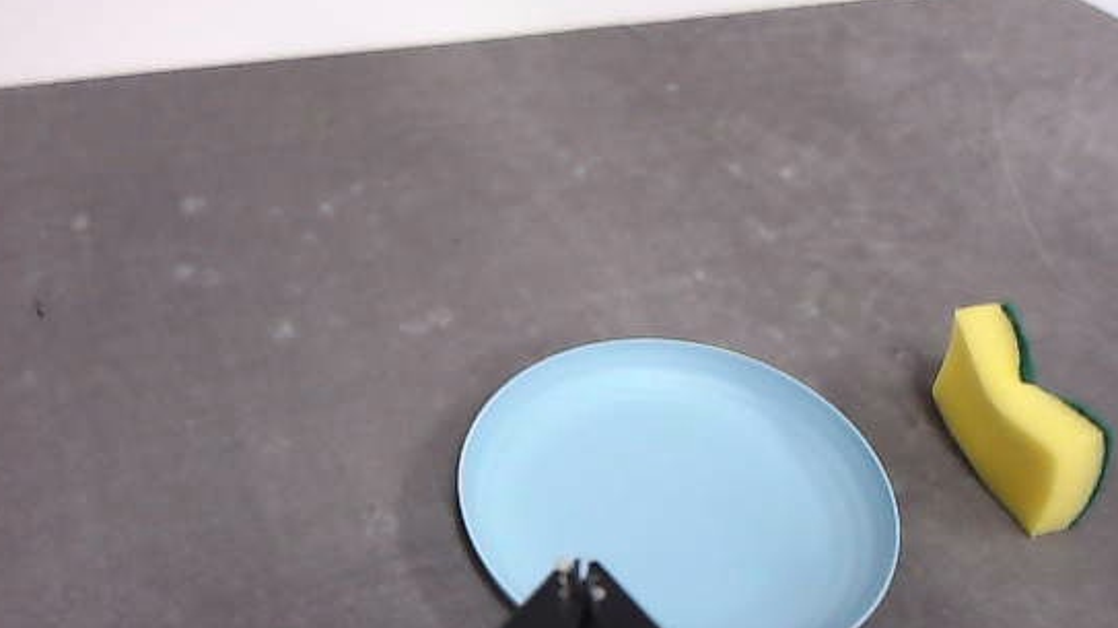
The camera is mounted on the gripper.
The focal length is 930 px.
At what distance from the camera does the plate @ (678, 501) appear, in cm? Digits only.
44.6

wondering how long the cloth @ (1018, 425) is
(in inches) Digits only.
4.1

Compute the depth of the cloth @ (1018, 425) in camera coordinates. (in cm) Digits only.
43.6

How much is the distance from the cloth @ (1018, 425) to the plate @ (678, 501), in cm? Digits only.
16.1

